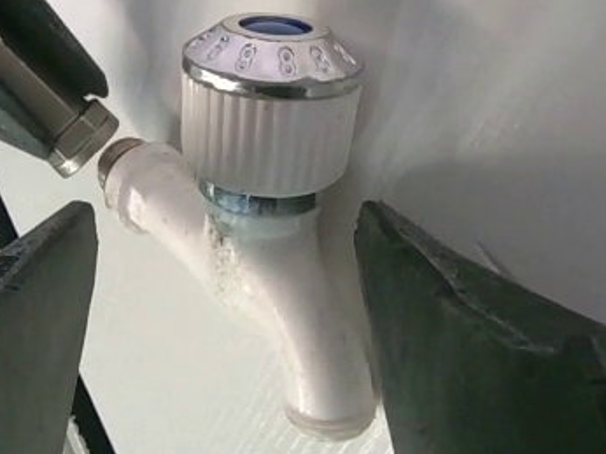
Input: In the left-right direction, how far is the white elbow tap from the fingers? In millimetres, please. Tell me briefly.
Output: Maybe 9 millimeters right.
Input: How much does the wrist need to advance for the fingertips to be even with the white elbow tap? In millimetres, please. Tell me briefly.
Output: About 8 millimeters along the axis.
